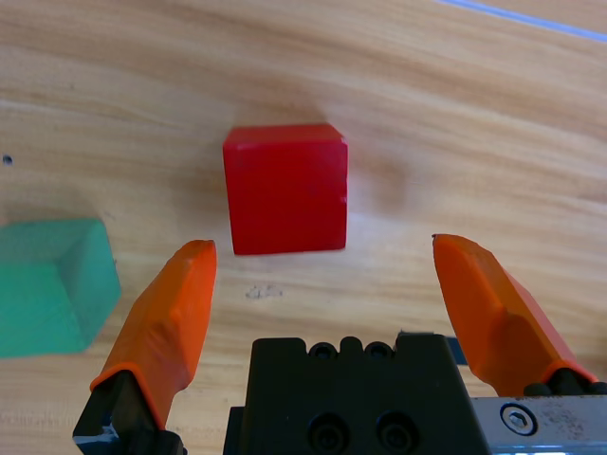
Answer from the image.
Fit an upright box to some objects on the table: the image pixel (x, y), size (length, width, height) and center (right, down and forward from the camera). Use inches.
red cube: [286, 186], [1.6, 1.5, 1.6], [-0.3, -0.7, 5.6] in

